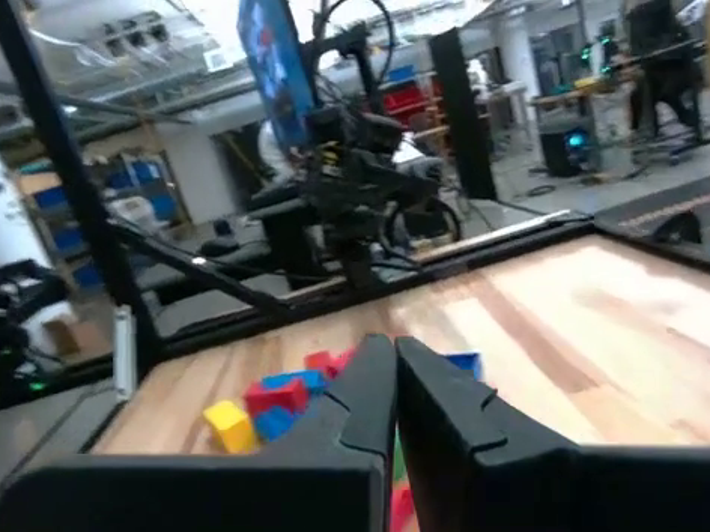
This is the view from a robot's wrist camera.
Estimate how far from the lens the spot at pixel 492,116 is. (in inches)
210.9 inches
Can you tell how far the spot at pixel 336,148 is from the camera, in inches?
25.1 inches
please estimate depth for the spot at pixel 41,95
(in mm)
659 millimetres
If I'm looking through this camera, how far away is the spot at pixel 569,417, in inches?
15.1 inches
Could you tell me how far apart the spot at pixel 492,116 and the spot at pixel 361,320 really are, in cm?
517.1 centimetres
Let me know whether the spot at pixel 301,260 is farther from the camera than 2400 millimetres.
No
